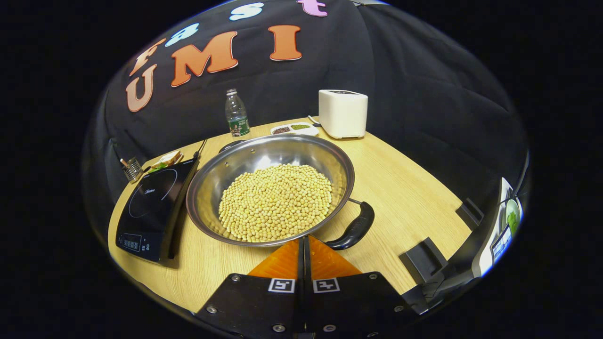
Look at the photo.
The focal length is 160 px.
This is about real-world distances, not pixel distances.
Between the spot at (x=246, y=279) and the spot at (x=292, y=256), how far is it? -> 1.9 in
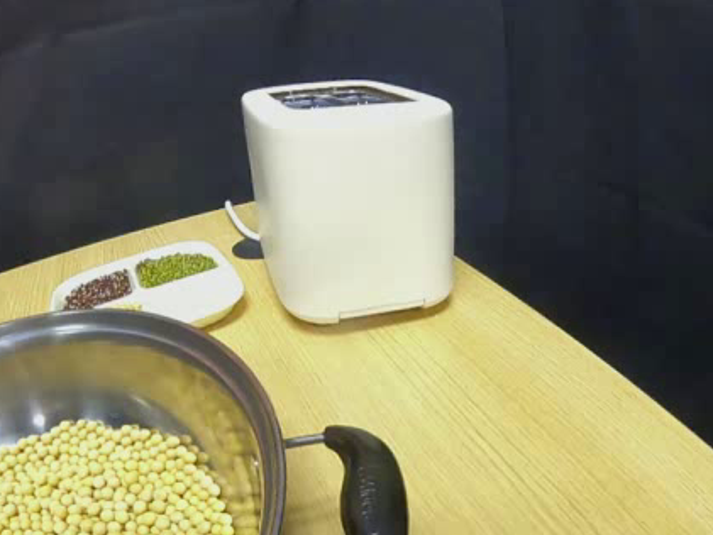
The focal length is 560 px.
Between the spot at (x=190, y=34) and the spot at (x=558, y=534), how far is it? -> 25.2 in
